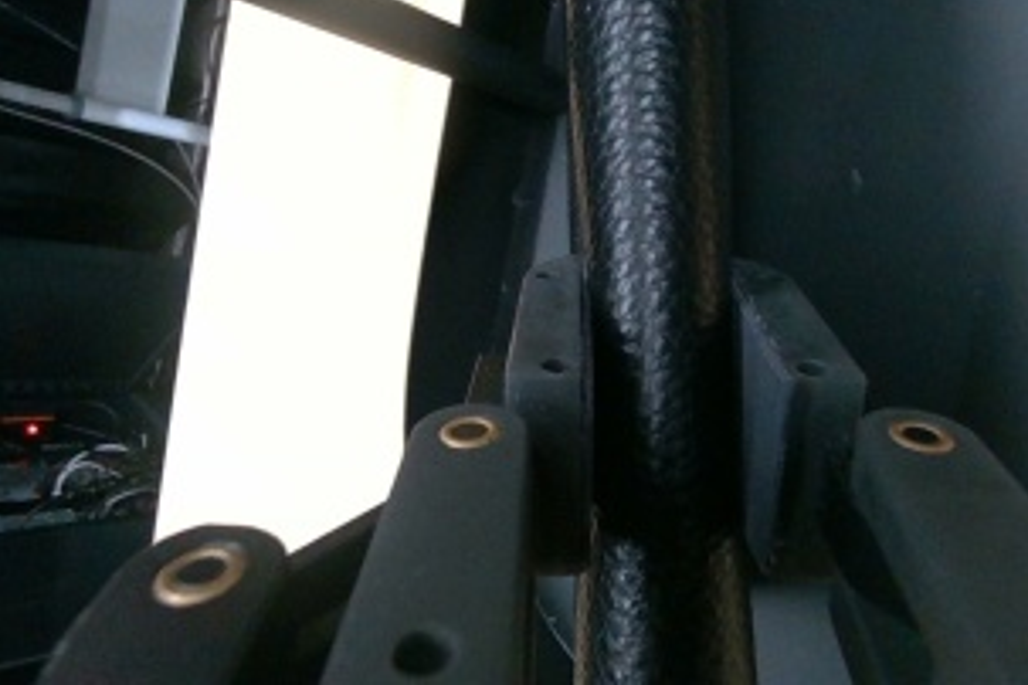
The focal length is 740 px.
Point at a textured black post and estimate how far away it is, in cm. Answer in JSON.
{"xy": [642, 178], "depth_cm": 9.7}
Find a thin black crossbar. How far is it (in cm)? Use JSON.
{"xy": [283, 1], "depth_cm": 13.6}
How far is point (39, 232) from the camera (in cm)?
149.2
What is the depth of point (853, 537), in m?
0.071
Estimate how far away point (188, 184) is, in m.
1.619
